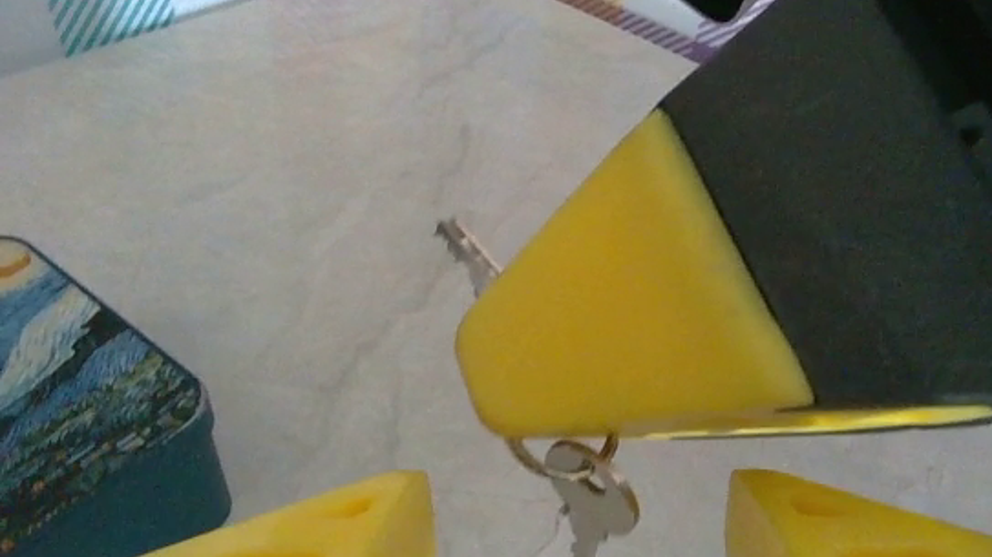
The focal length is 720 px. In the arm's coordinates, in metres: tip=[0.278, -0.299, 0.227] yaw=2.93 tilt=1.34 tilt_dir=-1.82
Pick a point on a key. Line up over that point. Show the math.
Key: pixel (603, 508)
Where the gripper would land: (580, 509)
Gap right in the image ≈ 0.002 m
Gap up in the image ≈ -0.003 m
Image right, in the arm's axes = (cos(yaw), sin(yaw)) = (cos(2.93), sin(2.93)) = (-0.978, 0.210)
Image up, in the arm's axes = (-sin(yaw), cos(yaw)) = (-0.210, -0.978)
Move = gap right × image right + gap up × image up = 0.002 × (-0.978, 0.210) + (-0.003) × (-0.210, -0.978) = (-0.001, 0.003) m
Target = tip + move = (0.278, -0.299) + (-0.001, 0.003) = (0.277, -0.296) m
Length of the move = √((-0.001)² + 0.003²) = 0.003 m
Lined up already (within 0.02 m)? 0.003 < 0.02, so yes
